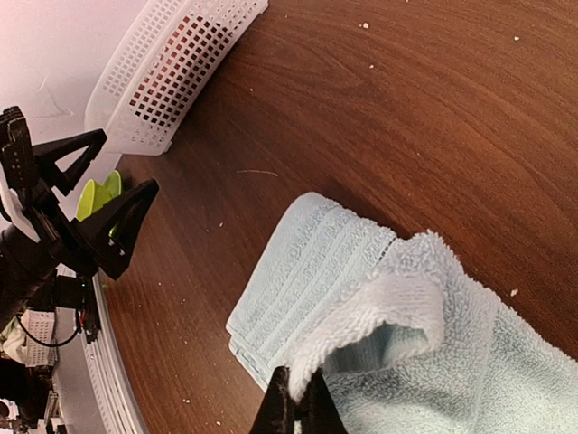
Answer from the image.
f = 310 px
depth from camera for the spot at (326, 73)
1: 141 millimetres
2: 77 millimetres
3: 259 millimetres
3

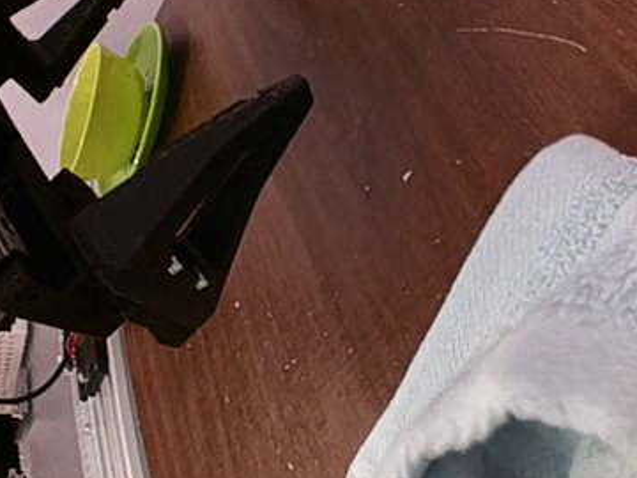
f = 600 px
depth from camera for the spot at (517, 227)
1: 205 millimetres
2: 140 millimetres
2

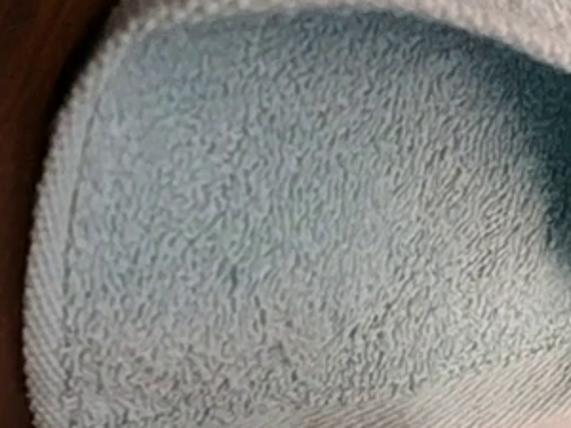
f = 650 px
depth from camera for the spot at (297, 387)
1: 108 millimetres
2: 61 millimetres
1

